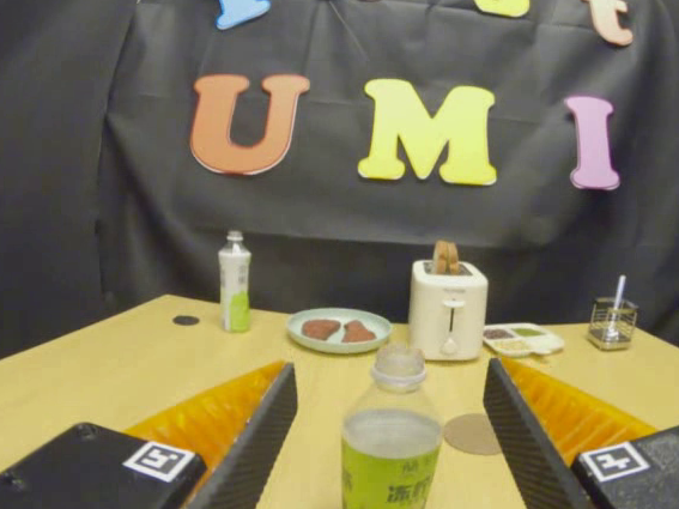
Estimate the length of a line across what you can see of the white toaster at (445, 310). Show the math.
Real size ~ 12.7 cm
Endpoints: (410, 309), (485, 312)
Apparent size = sqrt((485 - 410)**2 + (312 - 309)**2) = 75 px
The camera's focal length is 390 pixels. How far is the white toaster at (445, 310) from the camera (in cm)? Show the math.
Distance = focal length * real size / apparent size = 390 * 12.7 / 75 = 66.0 cm
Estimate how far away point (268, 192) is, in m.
0.896
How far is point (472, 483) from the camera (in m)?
0.268
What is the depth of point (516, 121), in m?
0.965
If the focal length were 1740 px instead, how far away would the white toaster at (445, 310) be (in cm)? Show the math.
Distance = focal length * real size / apparent size = 1740 * 12.7 / 75 = 294.6 cm
